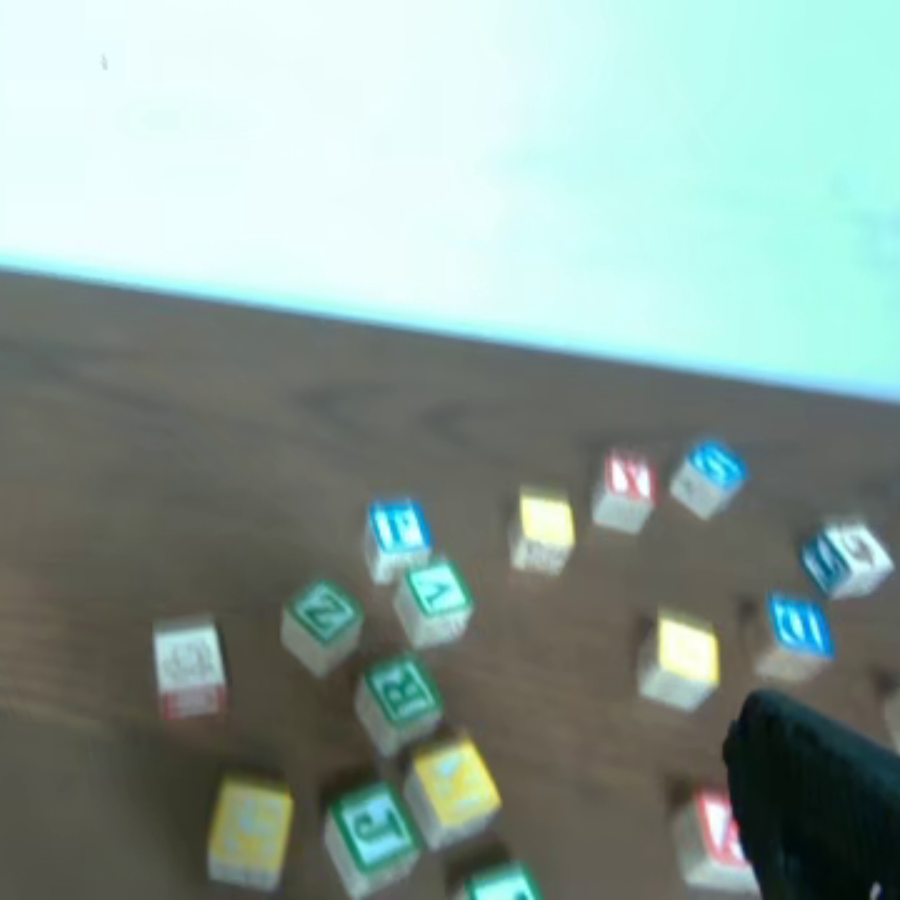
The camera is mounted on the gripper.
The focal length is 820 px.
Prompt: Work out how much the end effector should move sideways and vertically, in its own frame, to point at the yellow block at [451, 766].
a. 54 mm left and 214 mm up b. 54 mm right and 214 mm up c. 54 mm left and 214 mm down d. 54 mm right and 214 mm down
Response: d. 54 mm right and 214 mm down

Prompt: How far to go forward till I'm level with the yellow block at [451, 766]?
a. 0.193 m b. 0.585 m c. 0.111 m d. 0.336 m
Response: a. 0.193 m

